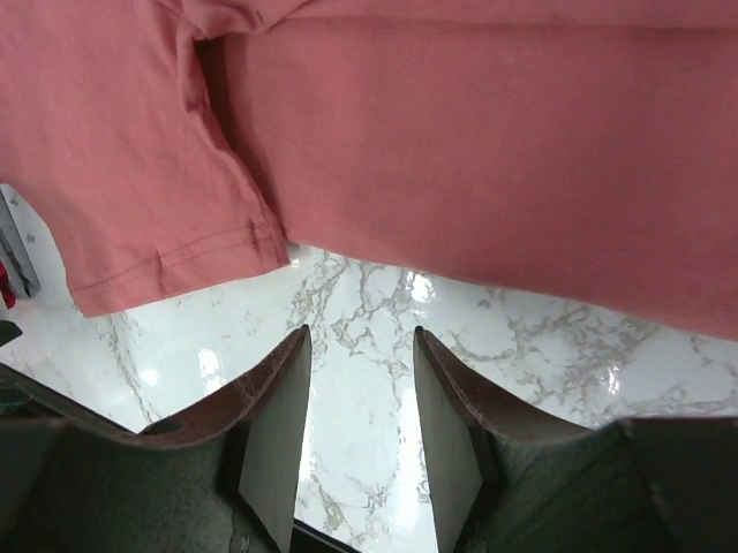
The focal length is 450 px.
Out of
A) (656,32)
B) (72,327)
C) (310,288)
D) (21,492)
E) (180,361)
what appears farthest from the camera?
(72,327)

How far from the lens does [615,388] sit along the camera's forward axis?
0.493 feet

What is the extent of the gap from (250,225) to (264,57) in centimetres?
6.4

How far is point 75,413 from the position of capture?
1.201ft

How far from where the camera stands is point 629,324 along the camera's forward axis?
14.1 cm

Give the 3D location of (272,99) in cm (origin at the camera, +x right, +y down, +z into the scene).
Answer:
(-3.6, -6.8, 17.1)

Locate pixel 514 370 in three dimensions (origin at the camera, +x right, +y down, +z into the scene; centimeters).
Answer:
(5.5, 3.4, 16.6)

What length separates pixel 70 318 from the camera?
315 mm

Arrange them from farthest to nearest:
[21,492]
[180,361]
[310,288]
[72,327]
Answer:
[72,327]
[180,361]
[310,288]
[21,492]

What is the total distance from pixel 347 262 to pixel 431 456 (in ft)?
0.305

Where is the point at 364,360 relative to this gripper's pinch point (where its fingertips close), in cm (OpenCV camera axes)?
(0.1, 1.5, 4.9)

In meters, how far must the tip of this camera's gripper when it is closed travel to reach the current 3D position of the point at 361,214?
0.050

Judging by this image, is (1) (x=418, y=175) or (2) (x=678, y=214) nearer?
(2) (x=678, y=214)

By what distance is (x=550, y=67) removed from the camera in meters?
0.127

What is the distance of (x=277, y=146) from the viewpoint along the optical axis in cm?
17.5

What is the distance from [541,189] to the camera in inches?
5.48

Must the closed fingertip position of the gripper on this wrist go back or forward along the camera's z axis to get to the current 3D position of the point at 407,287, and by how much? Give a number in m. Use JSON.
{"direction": "forward", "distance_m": 0.026}

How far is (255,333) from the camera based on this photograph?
0.744 feet

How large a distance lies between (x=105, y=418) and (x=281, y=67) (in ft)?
1.019

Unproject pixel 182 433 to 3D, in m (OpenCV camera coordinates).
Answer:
(-0.028, 0.024, 0.069)

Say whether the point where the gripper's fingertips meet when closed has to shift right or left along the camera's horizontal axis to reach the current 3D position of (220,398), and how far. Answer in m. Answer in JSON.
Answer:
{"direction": "left", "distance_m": 0.027}

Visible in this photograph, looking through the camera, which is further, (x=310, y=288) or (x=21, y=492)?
(x=310, y=288)

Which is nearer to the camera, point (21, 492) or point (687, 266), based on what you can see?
point (21, 492)

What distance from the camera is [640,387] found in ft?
0.480

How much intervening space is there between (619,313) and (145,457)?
0.464 feet

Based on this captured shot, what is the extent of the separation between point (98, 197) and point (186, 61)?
0.121m

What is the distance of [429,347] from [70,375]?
0.339m
